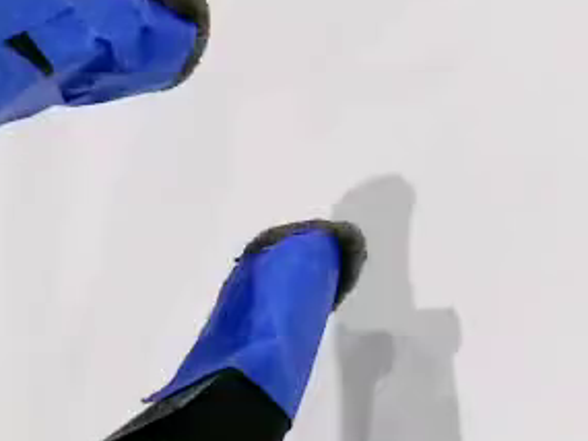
Operator: Determine whether point 263,114 or point 434,347 is closer to the camera.
Robot: Of point 434,347 and point 263,114, the one nearer the lens is point 434,347.
Operator: Determine whether point 219,170 or point 582,376 is closer to the camera.
Robot: Of point 582,376 and point 219,170, the one nearer the lens is point 582,376.
Operator: Determine whether point 190,409 or point 308,192 is closer to the camera.
Robot: Of point 308,192 and point 190,409, the one nearer the lens is point 190,409.
